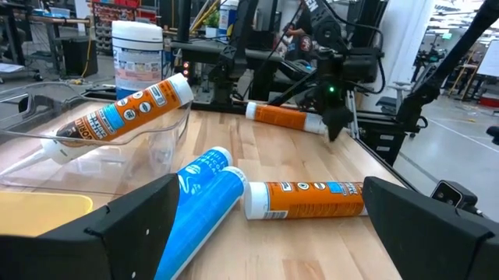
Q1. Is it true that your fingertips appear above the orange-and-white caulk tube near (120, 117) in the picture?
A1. No.

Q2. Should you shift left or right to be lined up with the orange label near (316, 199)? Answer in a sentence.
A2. Relative to the end effector, the orange label near (316, 199) falls on the right.

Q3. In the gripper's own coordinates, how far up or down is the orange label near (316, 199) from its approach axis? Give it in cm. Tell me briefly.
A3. Move 12.6 centimeters down.

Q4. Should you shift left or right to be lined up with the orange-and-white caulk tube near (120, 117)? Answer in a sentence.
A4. Relative to the end effector, the orange-and-white caulk tube near (120, 117) falls on the left.

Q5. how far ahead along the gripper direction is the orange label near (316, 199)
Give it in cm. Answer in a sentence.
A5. Along the gripper's pointing direction, the orange label near (316, 199) lies ahead of the fingertips by 18.6 centimeters.

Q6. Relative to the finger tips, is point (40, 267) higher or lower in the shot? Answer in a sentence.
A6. Point (40, 267) is lower in the shot.

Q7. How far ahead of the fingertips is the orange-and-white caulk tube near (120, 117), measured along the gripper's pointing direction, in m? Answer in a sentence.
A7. The orange-and-white caulk tube near (120, 117) lies ahead of the gripper tips, along the gripper axis, by 0.241 meters.

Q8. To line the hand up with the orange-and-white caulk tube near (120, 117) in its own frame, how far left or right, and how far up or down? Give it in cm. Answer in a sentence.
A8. It's 19.2 centimeters to the left and 3.0 centimeters down in the gripper's frame.

